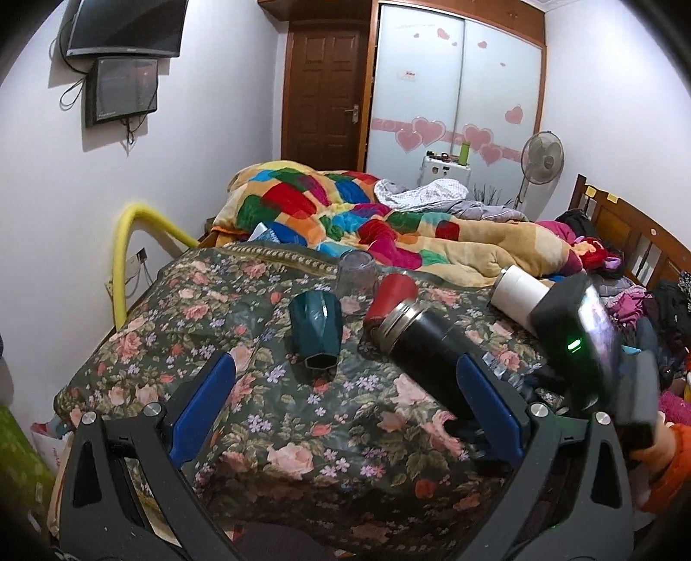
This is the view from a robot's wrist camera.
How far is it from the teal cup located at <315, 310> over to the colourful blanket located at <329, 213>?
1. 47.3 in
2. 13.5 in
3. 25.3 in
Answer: 3. 25.3 in
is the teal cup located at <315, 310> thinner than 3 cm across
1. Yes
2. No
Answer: 2. No
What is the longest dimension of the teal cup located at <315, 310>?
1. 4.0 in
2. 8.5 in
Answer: 1. 4.0 in
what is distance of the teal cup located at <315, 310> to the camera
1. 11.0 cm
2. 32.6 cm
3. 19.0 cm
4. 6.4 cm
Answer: 2. 32.6 cm
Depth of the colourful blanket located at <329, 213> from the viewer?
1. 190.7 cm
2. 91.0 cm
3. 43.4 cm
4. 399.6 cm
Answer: 2. 91.0 cm
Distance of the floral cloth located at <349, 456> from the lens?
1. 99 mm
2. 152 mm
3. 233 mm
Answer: 3. 233 mm
